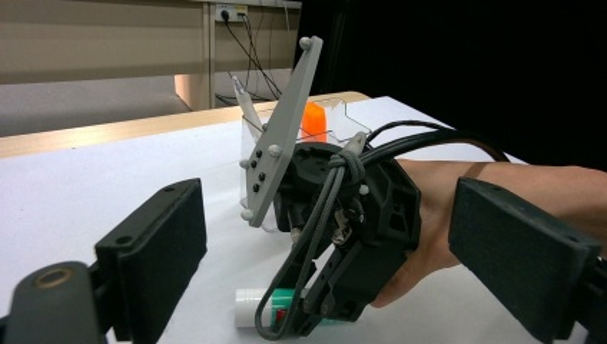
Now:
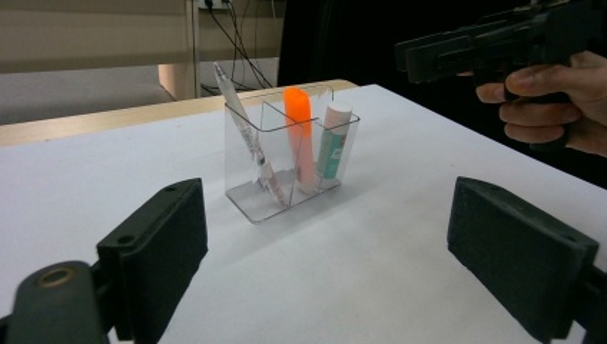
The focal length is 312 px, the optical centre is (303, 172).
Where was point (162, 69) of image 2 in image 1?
[178, 79]
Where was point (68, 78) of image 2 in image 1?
[89, 87]
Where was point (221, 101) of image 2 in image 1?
[238, 112]
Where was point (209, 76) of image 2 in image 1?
[224, 87]
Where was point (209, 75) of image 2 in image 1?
[224, 85]
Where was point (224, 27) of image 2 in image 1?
[239, 39]
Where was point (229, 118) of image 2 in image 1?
[246, 129]
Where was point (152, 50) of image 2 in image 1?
[169, 62]
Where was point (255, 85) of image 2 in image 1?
[268, 95]
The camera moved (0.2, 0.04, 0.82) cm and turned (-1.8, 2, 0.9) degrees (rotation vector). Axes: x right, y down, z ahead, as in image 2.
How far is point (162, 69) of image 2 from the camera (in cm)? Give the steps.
Same point in image 1: (178, 79)
Lens distortion: small
Without the rotation = (178, 79) rotated by (1.8, -2, -0.9) degrees = (162, 69)
Disparity in x = 162 - 162 = 0 px, too small to triangulate
Estimated depth ≈ 212.7 cm
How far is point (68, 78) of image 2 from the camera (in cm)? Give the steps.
Same point in image 1: (89, 87)
Lens distortion: small
Without the rotation = (89, 87) rotated by (1.8, -2, -0.9) degrees = (69, 78)
Disparity in x = 69 - 68 = 1 px, too small to triangulate
Estimated depth ≈ 207.2 cm
